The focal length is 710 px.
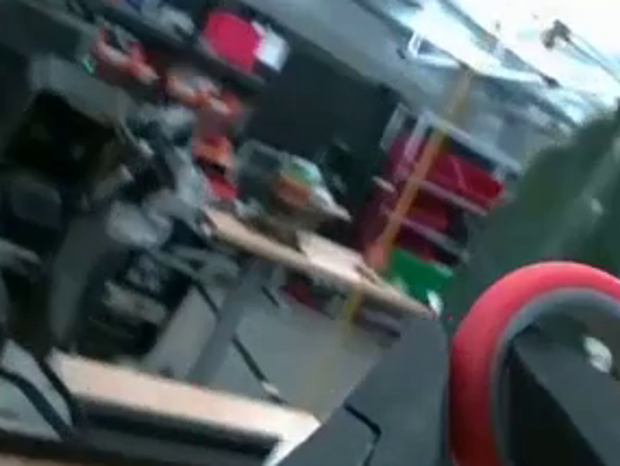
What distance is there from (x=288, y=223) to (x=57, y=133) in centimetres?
233.6

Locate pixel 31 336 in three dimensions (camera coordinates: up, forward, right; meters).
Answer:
(-0.046, 0.330, -0.121)

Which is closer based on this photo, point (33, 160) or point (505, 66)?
point (33, 160)

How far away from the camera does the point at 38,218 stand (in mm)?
336

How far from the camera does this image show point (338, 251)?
271.9cm

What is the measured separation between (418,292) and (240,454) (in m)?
1.969

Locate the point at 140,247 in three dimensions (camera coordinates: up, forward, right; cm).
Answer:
(-0.7, 36.1, -8.2)

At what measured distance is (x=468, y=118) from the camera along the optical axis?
5077 mm

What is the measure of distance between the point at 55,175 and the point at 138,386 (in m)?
0.361

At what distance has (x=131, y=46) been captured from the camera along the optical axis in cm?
199.3

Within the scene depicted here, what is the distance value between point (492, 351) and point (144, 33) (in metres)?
2.038

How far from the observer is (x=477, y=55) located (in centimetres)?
499.2

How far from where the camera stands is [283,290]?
4701 millimetres

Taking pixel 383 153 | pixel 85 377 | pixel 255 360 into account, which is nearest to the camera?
pixel 85 377

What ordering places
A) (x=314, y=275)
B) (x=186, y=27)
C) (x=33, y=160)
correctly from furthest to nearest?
(x=314, y=275), (x=186, y=27), (x=33, y=160)

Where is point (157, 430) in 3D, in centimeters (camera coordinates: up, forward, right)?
(-15.8, 58.6, -12.0)

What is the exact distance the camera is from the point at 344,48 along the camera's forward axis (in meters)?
4.928

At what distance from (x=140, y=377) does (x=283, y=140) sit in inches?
159.88

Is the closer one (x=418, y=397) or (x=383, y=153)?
(x=418, y=397)

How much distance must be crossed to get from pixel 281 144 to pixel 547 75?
2.024m

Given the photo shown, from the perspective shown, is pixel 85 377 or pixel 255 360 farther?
pixel 255 360

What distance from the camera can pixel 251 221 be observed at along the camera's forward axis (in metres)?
2.487

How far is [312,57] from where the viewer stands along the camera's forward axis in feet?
15.571
